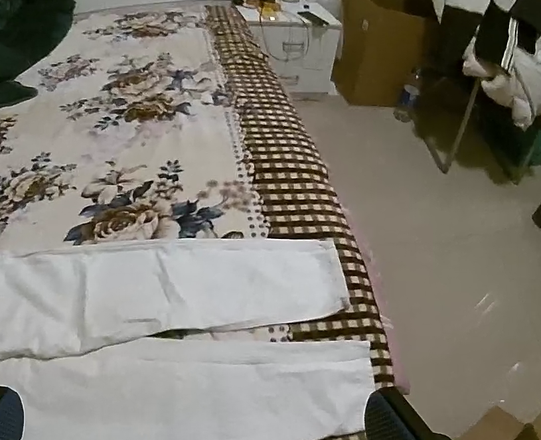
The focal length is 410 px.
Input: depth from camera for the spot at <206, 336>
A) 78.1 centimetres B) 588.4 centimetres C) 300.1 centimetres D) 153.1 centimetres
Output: A
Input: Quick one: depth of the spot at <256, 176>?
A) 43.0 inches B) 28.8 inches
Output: A
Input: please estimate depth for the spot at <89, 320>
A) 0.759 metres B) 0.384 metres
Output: A
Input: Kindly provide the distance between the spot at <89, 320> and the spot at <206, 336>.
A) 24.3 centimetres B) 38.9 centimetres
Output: A
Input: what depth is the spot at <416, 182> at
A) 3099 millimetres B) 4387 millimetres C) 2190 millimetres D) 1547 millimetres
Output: C
